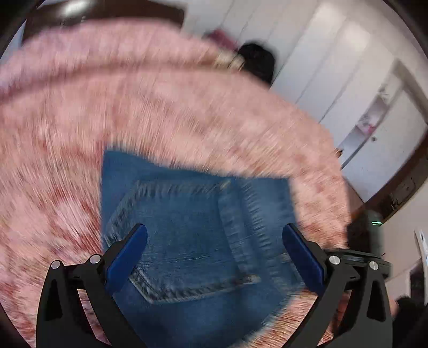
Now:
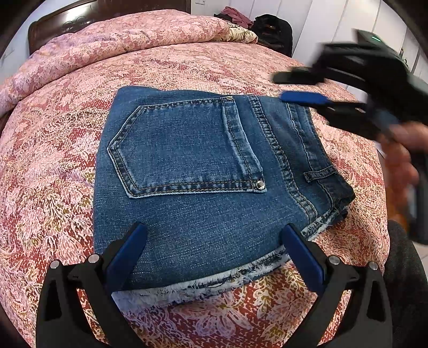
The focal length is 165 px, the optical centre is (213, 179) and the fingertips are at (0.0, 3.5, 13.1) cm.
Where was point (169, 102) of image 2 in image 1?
[168, 185]
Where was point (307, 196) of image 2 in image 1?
[282, 278]
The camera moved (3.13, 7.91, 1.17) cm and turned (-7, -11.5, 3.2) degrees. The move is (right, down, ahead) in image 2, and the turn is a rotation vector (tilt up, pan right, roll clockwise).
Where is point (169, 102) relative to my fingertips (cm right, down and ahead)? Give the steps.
Match in image 1: (168, 185)
Lens distortion: too large to triangulate
Depth ≈ 17.0 cm
Right of the camera ≈ -5.1 cm
Down from the camera ≈ -8.9 cm
From the fingertips = (right, down, depth) − fingertips = (-5.1, -8.9, 17.0) − (0.0, 3.5, 13.1) = (-5.1, -12.4, 3.9) cm
Is that point where the fingertips would close? no
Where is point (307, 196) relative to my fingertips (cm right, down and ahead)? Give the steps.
Match in image 1: (282, 278)
Lens distortion: too large to triangulate
Depth ≈ 14.0 cm
Right of the camera ≈ 9.0 cm
Down from the camera ≈ 1.6 cm
From the fingertips = (right, down, depth) − fingertips = (9.0, 1.6, 14.0) − (0.0, 3.5, 13.1) = (9.0, -1.9, 0.9) cm
Is that point where the fingertips would close? no
